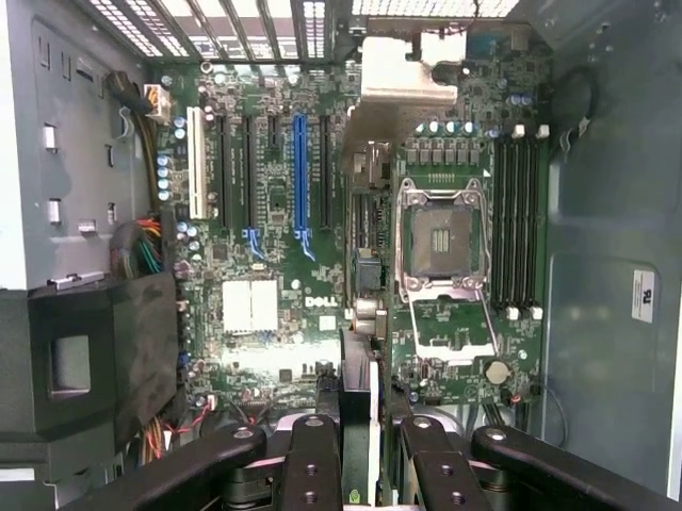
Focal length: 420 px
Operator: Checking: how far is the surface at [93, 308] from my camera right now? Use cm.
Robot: Around 22.2cm.
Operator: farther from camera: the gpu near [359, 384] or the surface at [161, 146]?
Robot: It's the surface at [161, 146].
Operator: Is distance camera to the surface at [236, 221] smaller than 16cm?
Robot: No
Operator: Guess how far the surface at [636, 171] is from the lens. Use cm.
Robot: Roughly 25.0cm from the viewpoint.
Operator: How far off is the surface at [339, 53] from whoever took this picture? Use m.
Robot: Around 0.330m.
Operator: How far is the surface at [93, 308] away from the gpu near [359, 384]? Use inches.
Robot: About 6.6in apart.
